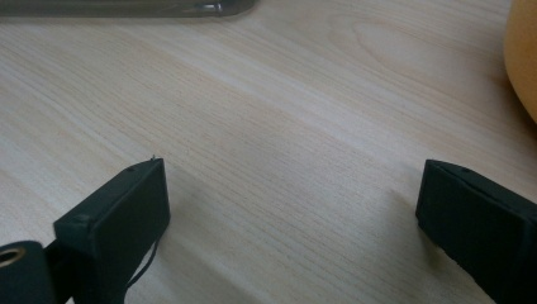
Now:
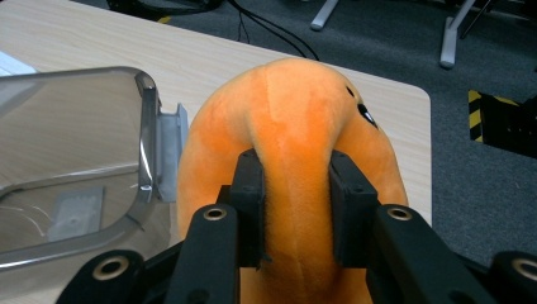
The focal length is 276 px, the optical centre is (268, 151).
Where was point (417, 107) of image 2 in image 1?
out of view
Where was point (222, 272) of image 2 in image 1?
on the gripper
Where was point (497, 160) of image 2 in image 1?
out of view
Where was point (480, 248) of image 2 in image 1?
out of view
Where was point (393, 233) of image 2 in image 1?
on the gripper
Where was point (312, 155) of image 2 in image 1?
out of view
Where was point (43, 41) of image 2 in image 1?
out of view
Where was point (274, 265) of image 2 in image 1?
moved
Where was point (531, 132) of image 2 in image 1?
out of view
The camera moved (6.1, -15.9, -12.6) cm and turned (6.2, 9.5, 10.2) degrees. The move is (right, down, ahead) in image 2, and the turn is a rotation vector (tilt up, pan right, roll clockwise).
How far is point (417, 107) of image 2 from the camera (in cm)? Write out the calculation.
Same point in image 1: out of view, so can't triangulate
Depth by eye ≈ 42.0 cm
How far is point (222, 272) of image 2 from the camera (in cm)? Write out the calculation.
Same point in image 1: it moves with the camera, so can't triangulate
Depth by eye ≈ 5.1 cm
